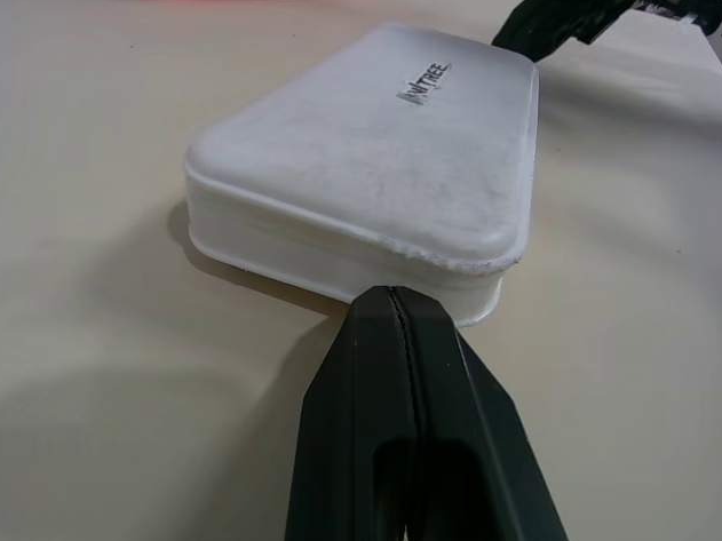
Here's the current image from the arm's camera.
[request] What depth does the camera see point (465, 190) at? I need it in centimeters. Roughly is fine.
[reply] 11 centimeters
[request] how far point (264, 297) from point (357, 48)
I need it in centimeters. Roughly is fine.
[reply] 11 centimeters
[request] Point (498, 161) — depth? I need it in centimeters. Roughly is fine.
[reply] 12 centimeters
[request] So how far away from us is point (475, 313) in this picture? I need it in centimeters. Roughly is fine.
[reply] 10 centimeters
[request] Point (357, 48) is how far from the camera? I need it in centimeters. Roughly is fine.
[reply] 18 centimeters
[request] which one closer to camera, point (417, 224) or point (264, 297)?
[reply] point (417, 224)
